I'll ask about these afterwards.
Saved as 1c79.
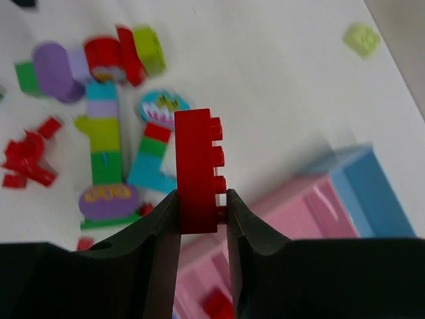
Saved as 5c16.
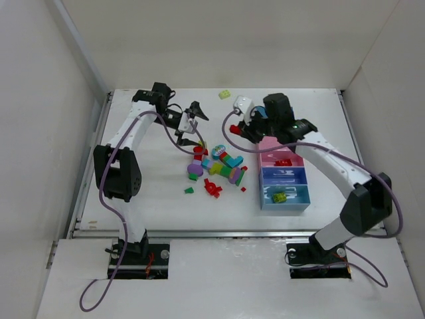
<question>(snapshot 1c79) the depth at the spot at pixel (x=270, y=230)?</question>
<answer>87mm</answer>
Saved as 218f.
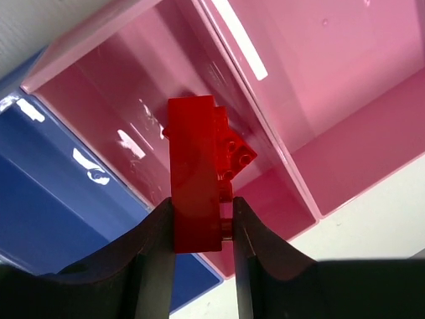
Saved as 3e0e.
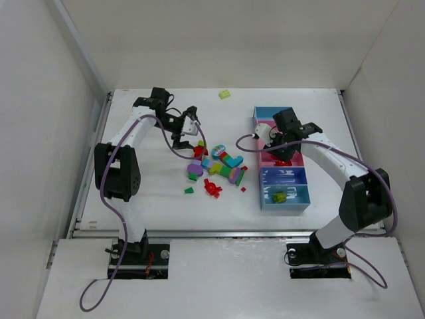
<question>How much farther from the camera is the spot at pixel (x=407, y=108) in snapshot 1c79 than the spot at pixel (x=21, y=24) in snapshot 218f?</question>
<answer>251mm</answer>
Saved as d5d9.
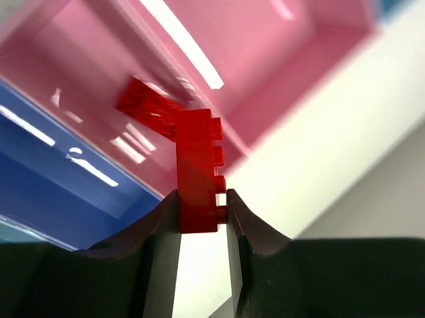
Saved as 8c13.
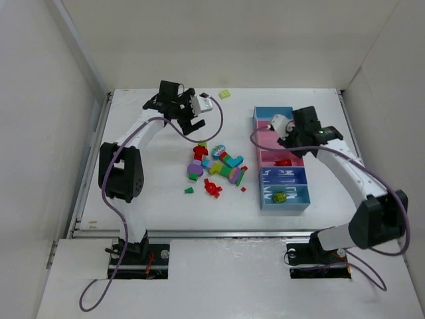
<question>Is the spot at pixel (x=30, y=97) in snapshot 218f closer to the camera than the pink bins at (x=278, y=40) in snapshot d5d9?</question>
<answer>Yes</answer>
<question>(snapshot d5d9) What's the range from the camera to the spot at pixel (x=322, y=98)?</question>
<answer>324mm</answer>
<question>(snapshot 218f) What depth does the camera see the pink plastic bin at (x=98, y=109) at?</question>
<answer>187mm</answer>
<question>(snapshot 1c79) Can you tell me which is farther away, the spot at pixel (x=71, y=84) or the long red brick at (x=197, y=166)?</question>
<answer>The spot at pixel (x=71, y=84)</answer>
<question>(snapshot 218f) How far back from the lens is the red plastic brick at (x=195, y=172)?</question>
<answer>132mm</answer>
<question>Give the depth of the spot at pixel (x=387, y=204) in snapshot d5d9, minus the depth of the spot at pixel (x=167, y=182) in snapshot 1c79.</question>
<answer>117mm</answer>
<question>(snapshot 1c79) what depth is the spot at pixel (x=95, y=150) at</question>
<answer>294mm</answer>
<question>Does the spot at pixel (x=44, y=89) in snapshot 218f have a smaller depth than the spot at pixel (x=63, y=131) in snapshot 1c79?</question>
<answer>Yes</answer>
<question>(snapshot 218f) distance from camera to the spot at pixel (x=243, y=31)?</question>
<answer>206mm</answer>
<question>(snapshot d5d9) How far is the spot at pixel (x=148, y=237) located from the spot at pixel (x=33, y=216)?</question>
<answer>162mm</answer>
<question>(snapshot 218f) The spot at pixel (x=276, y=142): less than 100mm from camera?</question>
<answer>No</answer>
